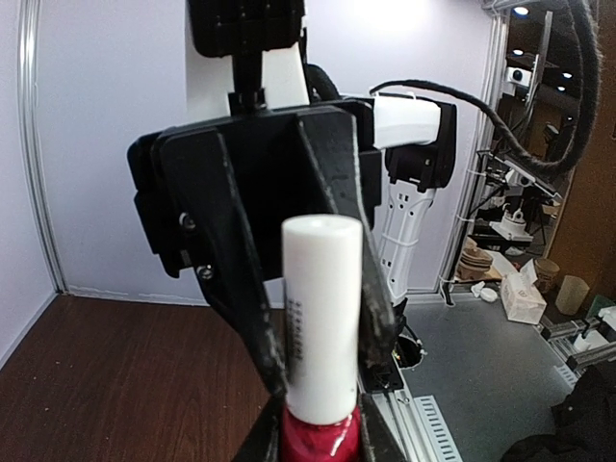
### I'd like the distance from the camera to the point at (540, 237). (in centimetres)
The point at (540, 237) sits about 327.1 centimetres away.

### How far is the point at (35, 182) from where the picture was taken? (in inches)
I'd say 21.7 inches.

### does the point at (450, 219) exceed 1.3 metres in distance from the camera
no

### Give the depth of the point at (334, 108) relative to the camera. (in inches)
I'd estimate 4.1 inches.

